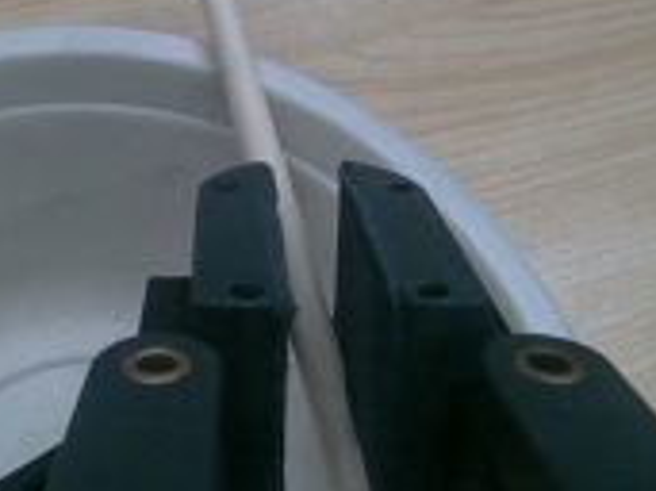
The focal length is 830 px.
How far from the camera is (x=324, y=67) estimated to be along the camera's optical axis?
0.192 m

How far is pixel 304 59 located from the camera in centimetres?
19.2

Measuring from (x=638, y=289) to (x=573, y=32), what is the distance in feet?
0.231

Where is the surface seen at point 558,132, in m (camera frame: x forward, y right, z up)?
(0.198, 0.052, 0.026)

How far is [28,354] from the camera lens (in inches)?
5.61

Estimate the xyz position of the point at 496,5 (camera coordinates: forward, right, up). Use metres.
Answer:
(0.214, 0.042, 0.061)

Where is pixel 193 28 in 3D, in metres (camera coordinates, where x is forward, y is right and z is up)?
(0.190, -0.032, 0.051)

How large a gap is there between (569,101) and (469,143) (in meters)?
0.030

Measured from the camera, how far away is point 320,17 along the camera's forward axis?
7.85 inches

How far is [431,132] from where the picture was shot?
0.624ft

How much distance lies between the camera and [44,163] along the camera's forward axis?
0.430 ft

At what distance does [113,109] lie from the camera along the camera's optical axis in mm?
129

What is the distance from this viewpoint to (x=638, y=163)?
0.653ft

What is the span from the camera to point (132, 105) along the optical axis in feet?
0.422
